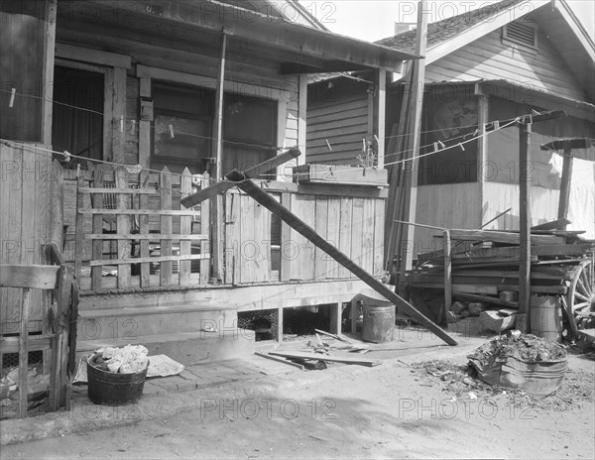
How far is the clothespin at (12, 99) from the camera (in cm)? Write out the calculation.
Opposite edges: (14, 87), (10, 108)
Actual size ≈ 21.2 cm
Size in the image = √((14 − 10)² + (108 − 87)²) = 21 px
Focal length ≈ 580 px
Distance = focal length × actual size / size in the image = 580 × 21.2 / 21 = 585.5 cm
